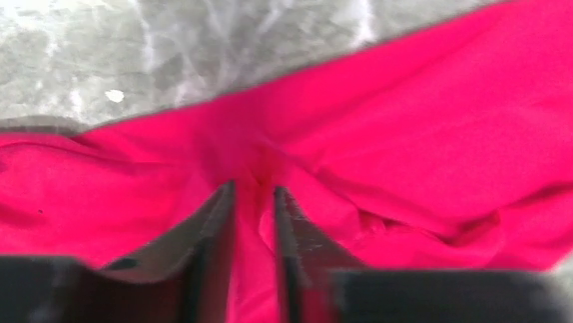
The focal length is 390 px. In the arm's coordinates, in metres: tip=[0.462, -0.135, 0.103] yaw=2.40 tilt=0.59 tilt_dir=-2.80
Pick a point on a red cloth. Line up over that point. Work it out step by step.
Red cloth: pixel (434, 148)
Spot straight below the gripper: (218, 129)
Offset right in the picture ≈ 0.150 m
Offset up in the picture ≈ -0.028 m
Picture right, in the arm's axes = (cos(yaw), sin(yaw)) = (cos(2.40), sin(2.40)) = (-0.737, 0.675)
Picture up, in the arm's axes = (-sin(yaw), cos(yaw)) = (-0.675, -0.737)
Move = offset right · picture right + offset up · picture up = 0.150 · (-0.737, 0.675) + (-0.028) · (-0.675, -0.737) = (-0.092, 0.122) m
New position = tip + move = (0.462, -0.135) + (-0.092, 0.122) = (0.370, -0.013) m
Length of the move = √((-0.092)² + 0.122²) = 0.153 m
Already lined up (within 0.02 m)? 0.153 ≥ 0.02, so no
